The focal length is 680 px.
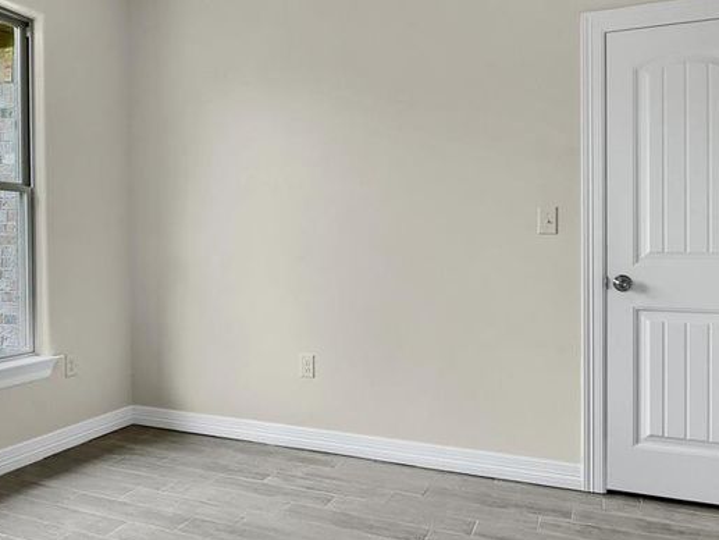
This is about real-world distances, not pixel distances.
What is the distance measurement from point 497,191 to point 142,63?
224 cm

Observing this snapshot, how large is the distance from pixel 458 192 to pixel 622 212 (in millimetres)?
709

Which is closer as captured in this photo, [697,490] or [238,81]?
[697,490]

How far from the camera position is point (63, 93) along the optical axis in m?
3.47

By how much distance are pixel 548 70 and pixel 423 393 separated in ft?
5.37

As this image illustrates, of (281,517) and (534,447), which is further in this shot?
(534,447)

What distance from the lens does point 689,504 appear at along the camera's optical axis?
3.12 metres

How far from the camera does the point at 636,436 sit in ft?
10.5

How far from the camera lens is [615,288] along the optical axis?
3.19 metres

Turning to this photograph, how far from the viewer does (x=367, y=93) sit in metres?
3.52

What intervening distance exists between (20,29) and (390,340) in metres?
2.51

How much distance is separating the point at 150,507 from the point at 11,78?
88.4 inches

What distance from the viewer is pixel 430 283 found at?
136 inches

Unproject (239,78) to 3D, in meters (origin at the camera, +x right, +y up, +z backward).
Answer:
(-0.68, 1.08, -3.77)

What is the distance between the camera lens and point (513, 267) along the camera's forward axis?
10.9 ft

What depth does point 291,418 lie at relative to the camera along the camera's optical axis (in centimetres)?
375

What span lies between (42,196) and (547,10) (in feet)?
8.62

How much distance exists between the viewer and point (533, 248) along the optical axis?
10.8 feet

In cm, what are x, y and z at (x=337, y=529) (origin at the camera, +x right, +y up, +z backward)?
(-10, -101, -270)

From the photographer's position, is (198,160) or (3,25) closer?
(3,25)

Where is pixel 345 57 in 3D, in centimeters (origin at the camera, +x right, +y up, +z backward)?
(-8, 111, -355)
